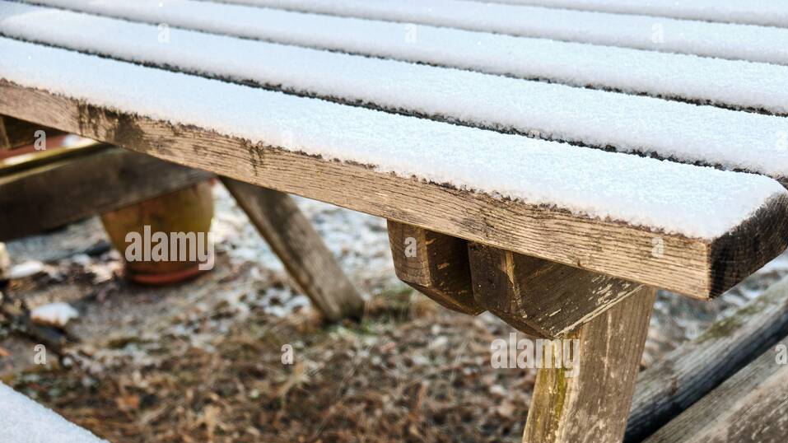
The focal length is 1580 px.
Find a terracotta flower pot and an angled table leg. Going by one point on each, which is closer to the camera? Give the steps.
Terracotta flower pot: at (165, 235), depth: about 405.9 cm
Angled table leg: at (576, 431), depth: about 203.8 cm
Comparison: 203.8 < 405.9
Answer: angled table leg
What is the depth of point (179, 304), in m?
4.09
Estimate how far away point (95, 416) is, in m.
3.49
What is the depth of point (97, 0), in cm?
257.3
